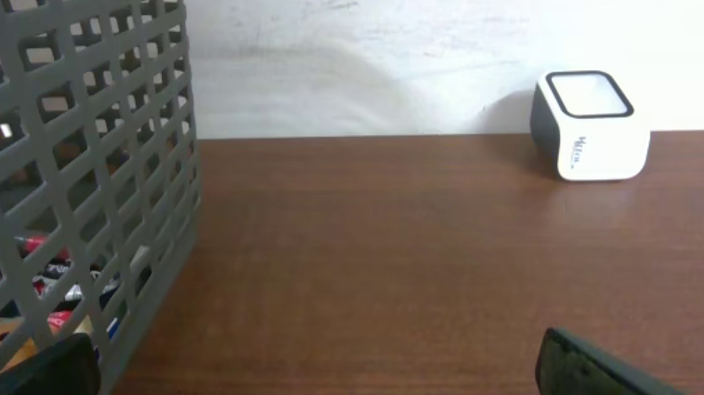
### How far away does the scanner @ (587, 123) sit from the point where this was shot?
About 48.0 centimetres from the camera.

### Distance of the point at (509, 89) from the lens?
Depth: 59.3 centimetres.

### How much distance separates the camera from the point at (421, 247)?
40.8 centimetres.

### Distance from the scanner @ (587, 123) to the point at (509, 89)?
I'd say 13.6 centimetres.

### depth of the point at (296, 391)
Depth: 28.2 centimetres.

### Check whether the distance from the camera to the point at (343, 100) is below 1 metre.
Yep.

